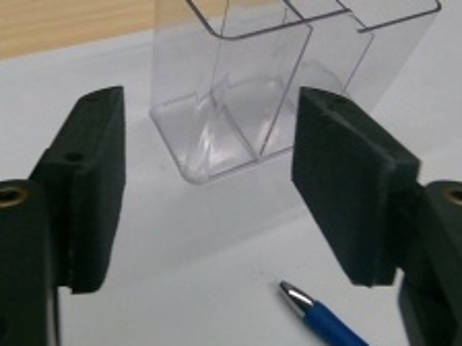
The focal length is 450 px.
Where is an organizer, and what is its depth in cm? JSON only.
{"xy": [291, 11], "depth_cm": 18.5}
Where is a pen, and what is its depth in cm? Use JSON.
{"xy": [324, 324], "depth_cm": 19.1}
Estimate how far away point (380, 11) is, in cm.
24.4
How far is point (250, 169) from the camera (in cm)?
25.0
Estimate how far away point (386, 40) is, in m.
0.211
